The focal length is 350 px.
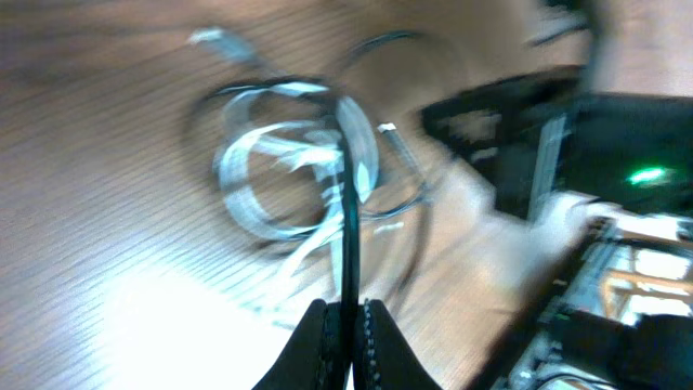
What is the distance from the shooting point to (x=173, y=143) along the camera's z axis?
0.205 m

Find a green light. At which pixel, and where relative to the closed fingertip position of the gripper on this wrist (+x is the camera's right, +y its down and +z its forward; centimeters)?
(650, 174), offset (14.3, -4.3, 6.9)

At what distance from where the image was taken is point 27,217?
0.171m

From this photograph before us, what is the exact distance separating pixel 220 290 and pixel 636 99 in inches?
10.10

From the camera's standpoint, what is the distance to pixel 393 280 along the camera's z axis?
0.985ft

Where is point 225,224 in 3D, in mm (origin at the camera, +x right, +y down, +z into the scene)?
(-78, 18, 223)

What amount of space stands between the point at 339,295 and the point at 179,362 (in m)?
0.115

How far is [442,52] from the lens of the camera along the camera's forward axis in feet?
1.059

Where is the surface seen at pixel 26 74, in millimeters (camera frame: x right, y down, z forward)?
(-156, -59, 169)

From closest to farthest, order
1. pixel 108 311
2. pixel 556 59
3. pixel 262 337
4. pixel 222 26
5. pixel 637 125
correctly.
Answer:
pixel 637 125
pixel 108 311
pixel 222 26
pixel 262 337
pixel 556 59

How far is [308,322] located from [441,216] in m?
0.269

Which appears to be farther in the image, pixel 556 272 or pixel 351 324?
pixel 556 272

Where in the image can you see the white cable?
[265,178]

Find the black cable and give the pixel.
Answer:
[349, 249]

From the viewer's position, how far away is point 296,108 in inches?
9.70

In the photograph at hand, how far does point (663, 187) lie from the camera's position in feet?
0.532

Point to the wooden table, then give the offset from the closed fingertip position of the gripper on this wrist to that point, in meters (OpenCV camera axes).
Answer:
[97, 270], offset (-0.134, 0.006, 0.092)

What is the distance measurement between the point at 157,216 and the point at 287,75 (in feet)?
0.405

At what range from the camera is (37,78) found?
0.171 m

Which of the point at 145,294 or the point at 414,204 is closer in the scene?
the point at 145,294

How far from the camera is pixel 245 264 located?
0.757 ft
